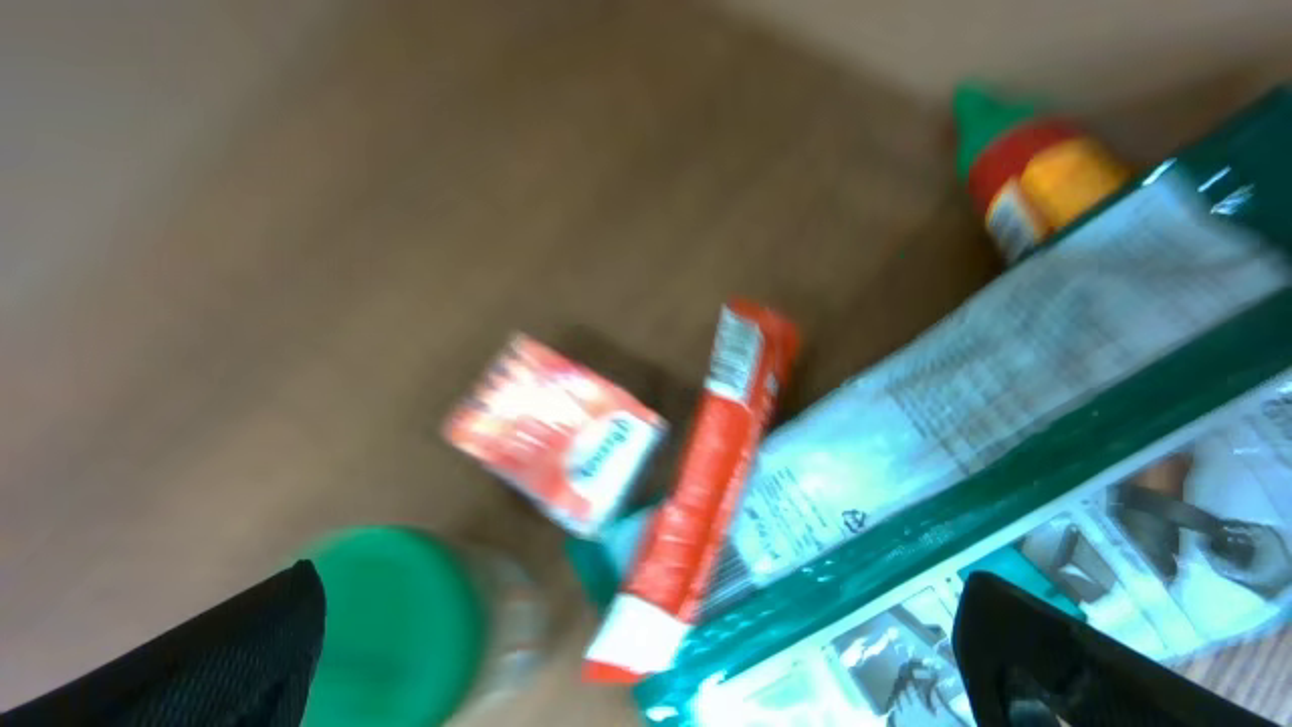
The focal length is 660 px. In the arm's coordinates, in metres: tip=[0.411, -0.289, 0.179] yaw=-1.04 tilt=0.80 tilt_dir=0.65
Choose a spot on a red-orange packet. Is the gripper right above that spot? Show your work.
Red-orange packet: pixel (653, 612)
Going straight down, the gripper lands at: (690, 607)
Offset right in the image: about -0.011 m
Offset up in the image: about -0.001 m
Image right, in the arm's axes = (cos(yaw), sin(yaw)) = (cos(-1.04), sin(-1.04)) = (0.506, -0.862)
Image up, in the arm's axes = (-sin(yaw), cos(yaw)) = (0.862, 0.506)
Move = offset right * image right + offset up * image up = -0.011 * (0.506, -0.862) + (-0.001) * (0.862, 0.506) = (-0.006, 0.009) m
Target = tip + move = (0.411, -0.289) + (-0.006, 0.009) = (0.405, -0.280) m
Length of the move = sqrt((-0.006)^2 + 0.009^2) = 0.011 m
Lined up (within 0.02 m)? 0.011 < 0.02, so yes
